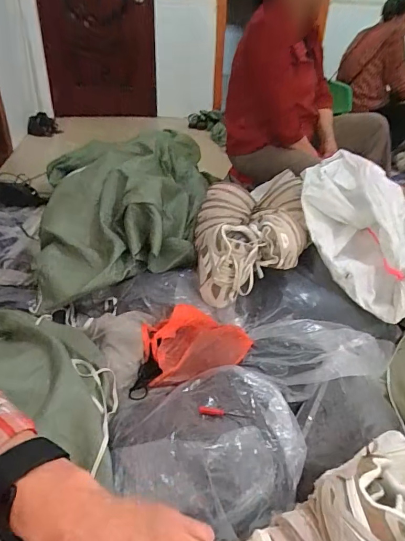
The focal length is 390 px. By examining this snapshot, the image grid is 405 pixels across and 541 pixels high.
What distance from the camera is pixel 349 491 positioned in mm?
467

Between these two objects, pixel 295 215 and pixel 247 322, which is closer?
pixel 247 322

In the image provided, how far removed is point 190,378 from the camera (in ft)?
2.859

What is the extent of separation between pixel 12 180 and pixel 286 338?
5.211 ft

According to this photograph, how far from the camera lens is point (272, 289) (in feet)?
3.601

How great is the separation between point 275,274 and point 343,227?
0.249 m

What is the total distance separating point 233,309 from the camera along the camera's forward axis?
108.1 cm

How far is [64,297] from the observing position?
110.1cm

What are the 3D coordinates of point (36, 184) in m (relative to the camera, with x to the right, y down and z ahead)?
(-0.781, -0.407, 1.851)

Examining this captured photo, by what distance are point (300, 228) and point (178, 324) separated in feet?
1.585

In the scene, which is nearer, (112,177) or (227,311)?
(227,311)

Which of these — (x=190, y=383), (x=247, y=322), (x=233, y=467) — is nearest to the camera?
(x=233, y=467)

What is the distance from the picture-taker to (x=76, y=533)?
238 mm

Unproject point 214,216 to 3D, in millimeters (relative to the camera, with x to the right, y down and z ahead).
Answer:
(36, -164, 1185)

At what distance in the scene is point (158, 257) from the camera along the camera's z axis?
1.156 m

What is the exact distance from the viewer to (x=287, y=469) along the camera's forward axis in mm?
724

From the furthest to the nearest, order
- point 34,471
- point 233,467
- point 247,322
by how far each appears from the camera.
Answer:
point 247,322, point 233,467, point 34,471

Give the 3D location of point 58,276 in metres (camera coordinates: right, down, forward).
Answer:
(-0.419, 0.016, 1.143)

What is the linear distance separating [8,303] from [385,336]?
1019 millimetres

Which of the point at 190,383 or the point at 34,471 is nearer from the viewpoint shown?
the point at 34,471

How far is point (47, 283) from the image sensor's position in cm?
111.0

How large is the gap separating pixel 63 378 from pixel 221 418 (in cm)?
30.9

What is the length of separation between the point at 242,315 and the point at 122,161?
0.664m
